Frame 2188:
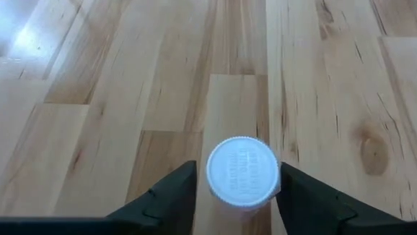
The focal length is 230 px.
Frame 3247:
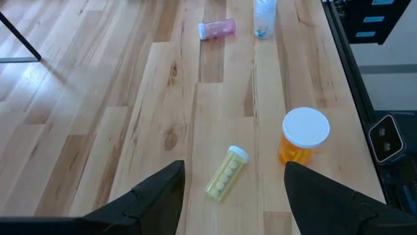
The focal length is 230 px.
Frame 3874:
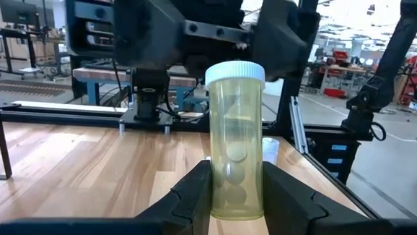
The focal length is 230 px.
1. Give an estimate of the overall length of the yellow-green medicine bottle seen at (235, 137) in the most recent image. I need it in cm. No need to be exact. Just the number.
6
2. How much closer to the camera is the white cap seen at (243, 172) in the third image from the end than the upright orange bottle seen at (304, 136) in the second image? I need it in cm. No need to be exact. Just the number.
14
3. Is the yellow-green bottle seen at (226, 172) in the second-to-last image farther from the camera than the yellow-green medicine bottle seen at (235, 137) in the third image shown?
Yep
